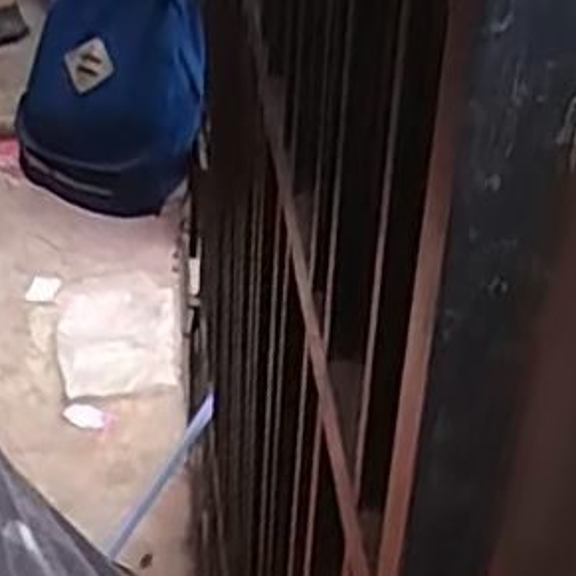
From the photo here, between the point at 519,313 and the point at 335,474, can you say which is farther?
the point at 335,474

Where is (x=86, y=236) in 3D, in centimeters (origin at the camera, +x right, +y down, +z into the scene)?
(-42.3, -10.6, 258.6)

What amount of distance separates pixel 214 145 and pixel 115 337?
837 mm

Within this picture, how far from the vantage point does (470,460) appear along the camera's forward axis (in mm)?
414

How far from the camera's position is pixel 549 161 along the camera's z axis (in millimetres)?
350

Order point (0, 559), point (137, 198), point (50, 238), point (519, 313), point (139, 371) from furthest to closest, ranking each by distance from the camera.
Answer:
point (50, 238), point (139, 371), point (137, 198), point (519, 313), point (0, 559)

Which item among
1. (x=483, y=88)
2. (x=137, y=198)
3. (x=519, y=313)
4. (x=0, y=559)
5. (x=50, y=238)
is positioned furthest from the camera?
(x=50, y=238)

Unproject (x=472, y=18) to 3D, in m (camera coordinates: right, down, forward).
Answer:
(0.048, -0.070, 0.332)

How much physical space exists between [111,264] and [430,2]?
2.239 metres

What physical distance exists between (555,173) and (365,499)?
0.218 meters

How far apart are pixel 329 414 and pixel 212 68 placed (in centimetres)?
100.3

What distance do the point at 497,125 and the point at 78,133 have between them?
4.356 feet

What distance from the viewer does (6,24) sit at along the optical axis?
2735 millimetres

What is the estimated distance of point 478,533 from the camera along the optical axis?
0.433m

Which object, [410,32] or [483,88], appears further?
[410,32]

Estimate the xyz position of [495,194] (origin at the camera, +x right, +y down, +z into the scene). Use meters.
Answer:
(0.060, -0.026, 0.359)

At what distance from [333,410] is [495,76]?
11.81 inches

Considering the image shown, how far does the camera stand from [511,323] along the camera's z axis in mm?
386

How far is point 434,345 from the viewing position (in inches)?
15.57

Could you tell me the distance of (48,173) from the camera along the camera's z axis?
1.683 meters

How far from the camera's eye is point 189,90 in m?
1.573

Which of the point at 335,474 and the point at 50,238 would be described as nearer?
the point at 335,474

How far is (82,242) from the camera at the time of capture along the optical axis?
2.582 meters
